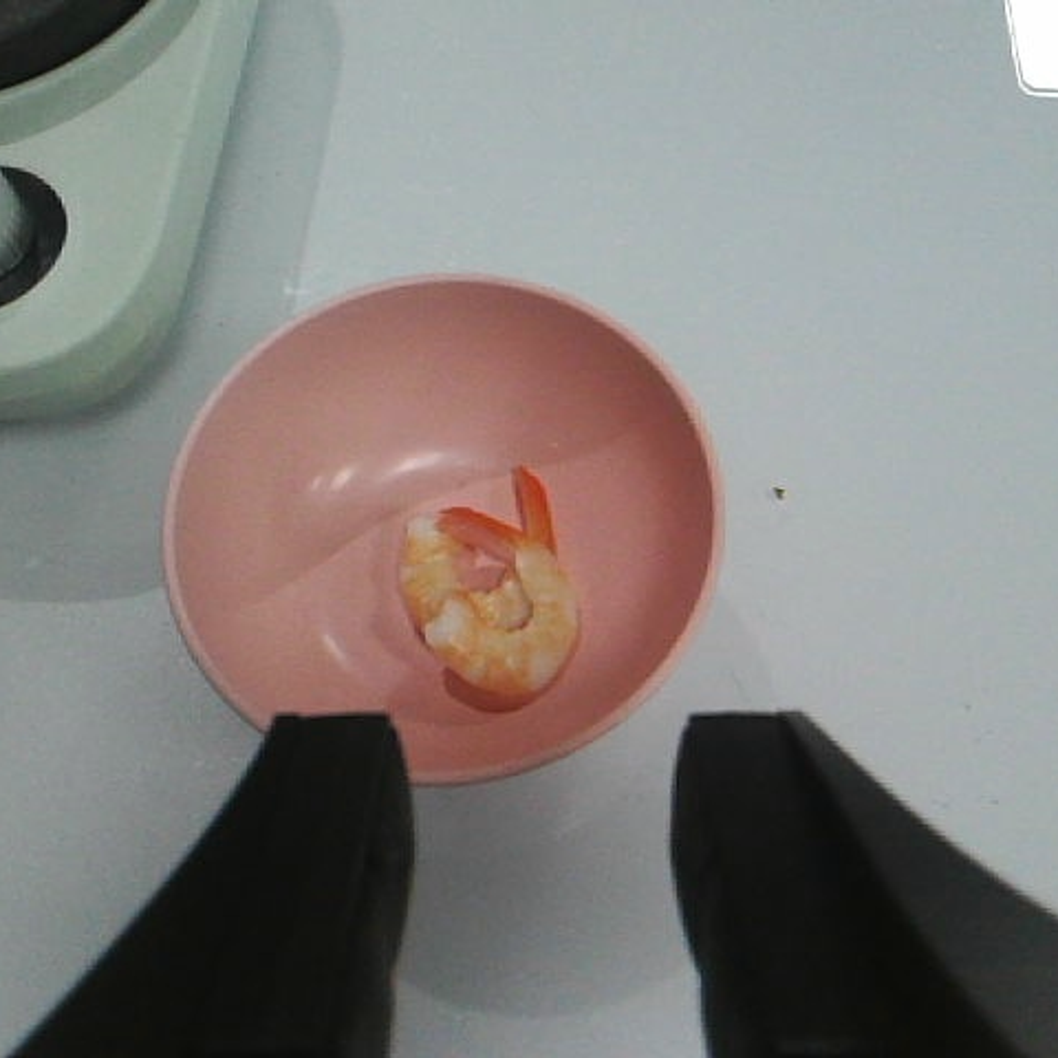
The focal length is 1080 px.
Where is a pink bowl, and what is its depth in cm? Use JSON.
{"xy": [397, 402], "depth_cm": 31.3}
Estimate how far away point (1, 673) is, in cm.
31.0
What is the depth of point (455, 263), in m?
0.369
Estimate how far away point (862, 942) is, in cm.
7.7
